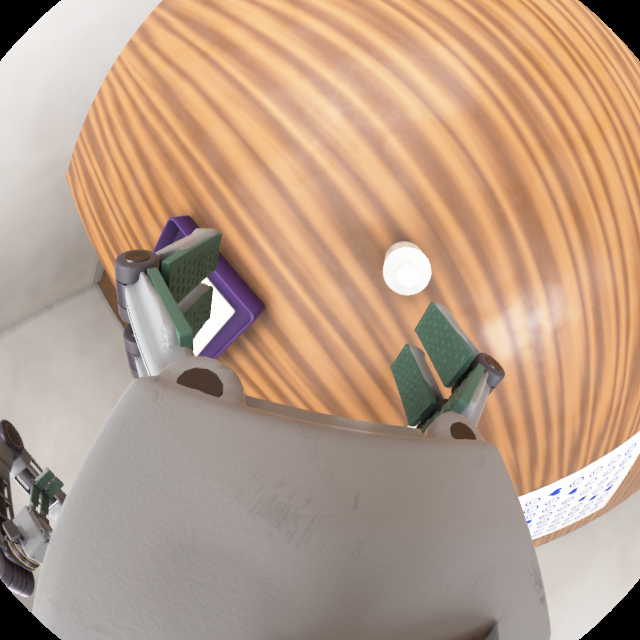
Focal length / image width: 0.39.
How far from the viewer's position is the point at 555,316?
173 millimetres

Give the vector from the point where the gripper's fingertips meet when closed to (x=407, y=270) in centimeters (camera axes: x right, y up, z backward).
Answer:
(6.1, 2.8, -3.1)

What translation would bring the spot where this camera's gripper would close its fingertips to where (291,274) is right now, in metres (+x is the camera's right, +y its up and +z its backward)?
(-0.027, 0.039, -0.111)

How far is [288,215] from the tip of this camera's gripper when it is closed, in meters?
0.129

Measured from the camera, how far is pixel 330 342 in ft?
0.851

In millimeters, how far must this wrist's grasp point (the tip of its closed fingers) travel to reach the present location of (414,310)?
127

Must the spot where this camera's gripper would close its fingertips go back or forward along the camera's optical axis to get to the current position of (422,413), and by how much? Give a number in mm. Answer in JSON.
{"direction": "back", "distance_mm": 23}

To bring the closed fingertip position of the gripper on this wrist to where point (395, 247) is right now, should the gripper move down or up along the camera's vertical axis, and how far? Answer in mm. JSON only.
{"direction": "up", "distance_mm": 49}

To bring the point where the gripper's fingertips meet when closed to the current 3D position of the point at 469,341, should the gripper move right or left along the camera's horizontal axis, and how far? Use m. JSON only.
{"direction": "right", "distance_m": 0.067}

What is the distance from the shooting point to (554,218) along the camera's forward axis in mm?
140

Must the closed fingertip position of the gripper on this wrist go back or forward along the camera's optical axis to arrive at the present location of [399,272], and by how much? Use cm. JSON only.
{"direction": "forward", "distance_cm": 3.3}

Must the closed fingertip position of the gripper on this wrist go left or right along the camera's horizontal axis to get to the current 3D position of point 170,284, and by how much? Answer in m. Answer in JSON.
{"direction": "left", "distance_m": 0.050}

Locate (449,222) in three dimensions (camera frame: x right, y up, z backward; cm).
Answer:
(10.9, 8.2, -17.9)

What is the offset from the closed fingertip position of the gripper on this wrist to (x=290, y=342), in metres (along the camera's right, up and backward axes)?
(-0.032, -0.031, -0.145)

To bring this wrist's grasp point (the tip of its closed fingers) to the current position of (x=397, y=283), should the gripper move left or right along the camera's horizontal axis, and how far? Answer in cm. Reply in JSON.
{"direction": "right", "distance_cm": 5.7}

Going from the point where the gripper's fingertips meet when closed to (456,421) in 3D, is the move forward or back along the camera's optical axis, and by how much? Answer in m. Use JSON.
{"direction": "back", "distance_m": 0.079}

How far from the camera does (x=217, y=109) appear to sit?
181 mm

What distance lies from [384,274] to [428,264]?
33 millimetres

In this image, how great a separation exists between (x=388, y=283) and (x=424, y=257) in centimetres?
3.3

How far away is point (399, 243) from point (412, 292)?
0.045 meters
